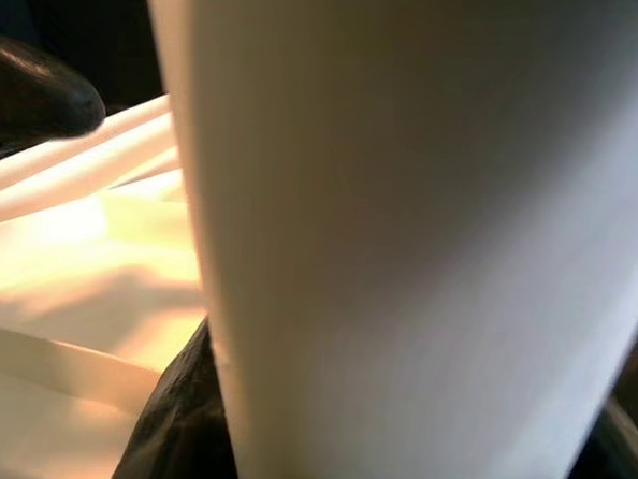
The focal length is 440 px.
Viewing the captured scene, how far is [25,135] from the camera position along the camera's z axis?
116 mm

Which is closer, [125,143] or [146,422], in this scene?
[146,422]

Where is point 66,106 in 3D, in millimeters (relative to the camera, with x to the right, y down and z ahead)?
(-66, -35, 114)

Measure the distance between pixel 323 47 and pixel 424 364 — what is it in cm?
3.9

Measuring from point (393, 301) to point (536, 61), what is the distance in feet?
0.095

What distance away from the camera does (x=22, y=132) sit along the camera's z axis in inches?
4.53

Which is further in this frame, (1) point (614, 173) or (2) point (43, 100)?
(2) point (43, 100)

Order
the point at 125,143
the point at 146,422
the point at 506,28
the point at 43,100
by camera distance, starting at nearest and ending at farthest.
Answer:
the point at 506,28
the point at 146,422
the point at 43,100
the point at 125,143

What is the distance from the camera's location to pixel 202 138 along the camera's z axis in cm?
4.8

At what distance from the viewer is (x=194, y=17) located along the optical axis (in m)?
0.043

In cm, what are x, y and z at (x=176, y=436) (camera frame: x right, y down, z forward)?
(-1.9, 2.6, 5.8)

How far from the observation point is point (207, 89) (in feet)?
0.150

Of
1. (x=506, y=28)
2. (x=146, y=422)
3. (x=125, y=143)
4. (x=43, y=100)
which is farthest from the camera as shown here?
(x=125, y=143)

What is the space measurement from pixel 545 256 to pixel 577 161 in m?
0.011

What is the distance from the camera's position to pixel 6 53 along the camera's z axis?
109 mm

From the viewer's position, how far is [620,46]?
0.041 metres

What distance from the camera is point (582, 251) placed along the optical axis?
0.049 m

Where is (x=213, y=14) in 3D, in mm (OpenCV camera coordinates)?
(-10, -22, 42)

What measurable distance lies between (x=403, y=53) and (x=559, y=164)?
20 mm

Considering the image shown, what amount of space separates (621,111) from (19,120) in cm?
12.9

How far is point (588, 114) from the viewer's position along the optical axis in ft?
0.141

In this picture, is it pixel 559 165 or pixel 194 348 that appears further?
pixel 194 348
